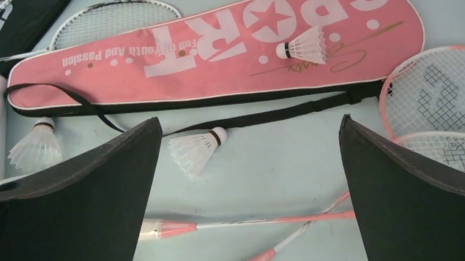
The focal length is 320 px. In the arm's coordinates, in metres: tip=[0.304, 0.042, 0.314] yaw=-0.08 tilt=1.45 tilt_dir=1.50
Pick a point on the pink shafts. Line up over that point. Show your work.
Pink shafts: pixel (298, 218)
Spot straight below the gripper: (261, 226)
Gap right in the picture ≈ 0.048 m
Gap up in the picture ≈ 0.008 m
Picture right, in the arm's axes = (cos(yaw), sin(yaw)) = (cos(-0.08), sin(-0.08)) = (0.997, -0.080)
Picture up, in the arm's axes = (-sin(yaw), cos(yaw)) = (0.080, 0.997)
Move = gap right · picture right + gap up · picture up = 0.048 · (0.997, -0.080) + 0.008 · (0.080, 0.997) = (0.048, 0.004) m
Target = tip + move = (0.304, 0.042) + (0.048, 0.004) = (0.352, 0.046) m
Distance to move = √(0.048² + 0.004²) = 0.048 m
Already lined up (within 0.02 m)? 0.048 ≥ 0.02, so no
